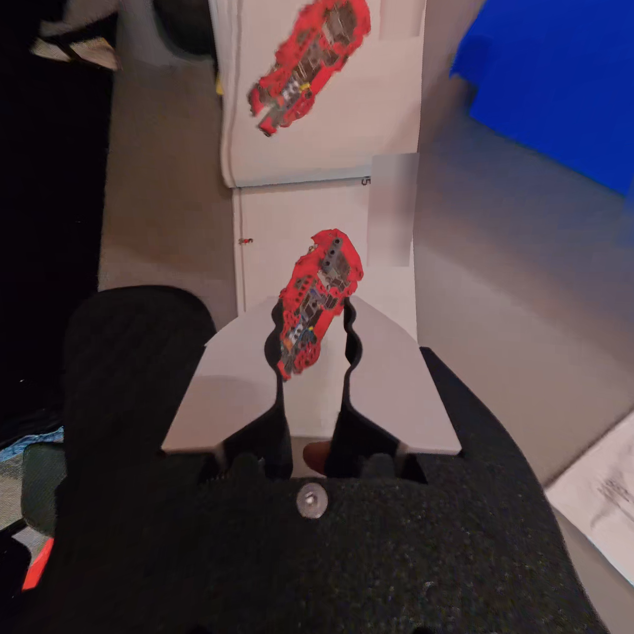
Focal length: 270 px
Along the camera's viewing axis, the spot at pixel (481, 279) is 17.1 cm out.
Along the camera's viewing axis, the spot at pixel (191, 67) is 20.6 cm out.
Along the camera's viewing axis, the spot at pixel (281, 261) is 19.4 cm out.
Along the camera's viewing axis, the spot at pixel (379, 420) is 6.8 cm out.
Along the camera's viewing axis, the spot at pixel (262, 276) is 19.6 cm out.
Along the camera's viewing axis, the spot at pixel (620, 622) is 15.8 cm out.
